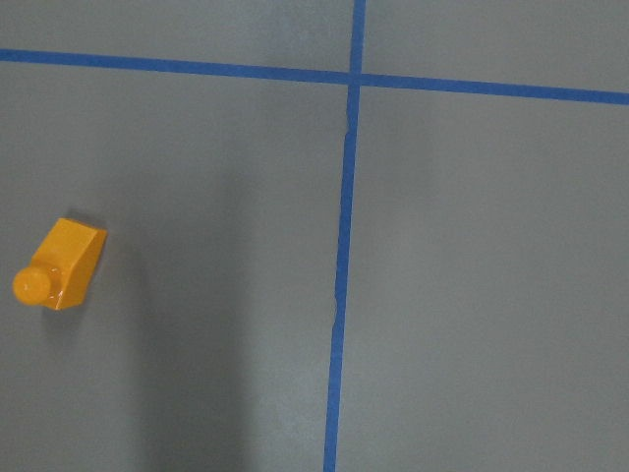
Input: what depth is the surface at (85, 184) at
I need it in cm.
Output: 37.2 centimeters
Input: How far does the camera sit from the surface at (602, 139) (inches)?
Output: 15.1 inches
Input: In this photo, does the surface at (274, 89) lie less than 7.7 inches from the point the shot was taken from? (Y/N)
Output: N
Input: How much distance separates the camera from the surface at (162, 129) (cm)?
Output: 37.3 centimeters
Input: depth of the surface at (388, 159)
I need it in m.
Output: 0.378 meters
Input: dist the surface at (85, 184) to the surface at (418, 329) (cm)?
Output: 29.9 centimeters
